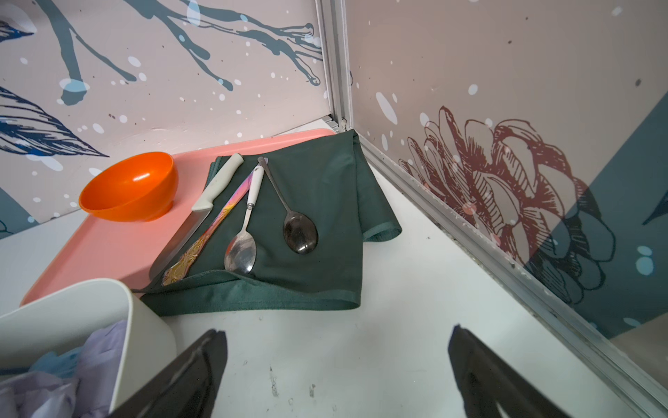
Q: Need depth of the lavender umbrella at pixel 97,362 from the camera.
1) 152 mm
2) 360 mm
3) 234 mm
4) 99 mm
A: 1
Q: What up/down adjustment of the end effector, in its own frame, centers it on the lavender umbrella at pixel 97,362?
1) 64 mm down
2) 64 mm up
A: 1
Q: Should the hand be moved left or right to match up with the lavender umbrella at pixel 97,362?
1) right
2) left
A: 2
